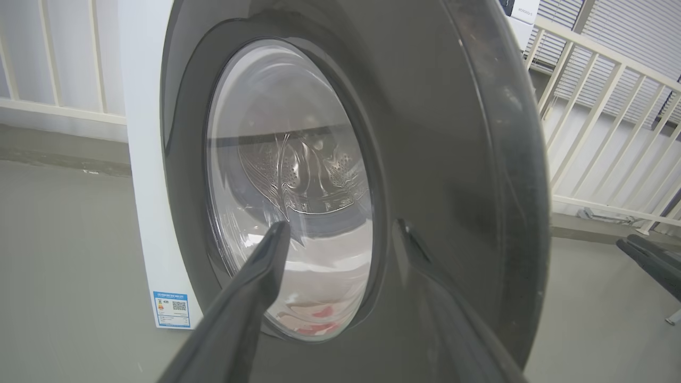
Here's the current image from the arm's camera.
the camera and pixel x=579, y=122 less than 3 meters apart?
Yes.

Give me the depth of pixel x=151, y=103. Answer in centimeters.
Maybe 37.2 centimeters.

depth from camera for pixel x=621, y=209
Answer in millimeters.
Pixel x=621, y=209 sits about 1610 millimeters away.

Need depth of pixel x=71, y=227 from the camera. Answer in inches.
Around 27.6 inches.

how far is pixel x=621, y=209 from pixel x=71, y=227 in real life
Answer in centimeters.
~278.5 centimeters

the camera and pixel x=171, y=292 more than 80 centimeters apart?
No.

